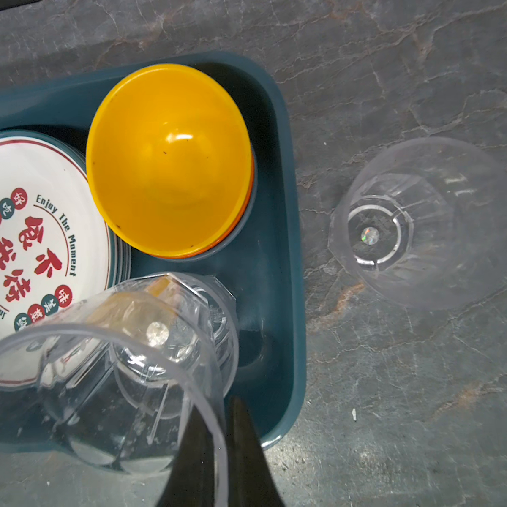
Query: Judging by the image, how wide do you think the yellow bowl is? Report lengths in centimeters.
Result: Around 11.1 centimetres, I'd say.
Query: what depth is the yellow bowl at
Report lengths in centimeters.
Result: 21.4 centimetres.
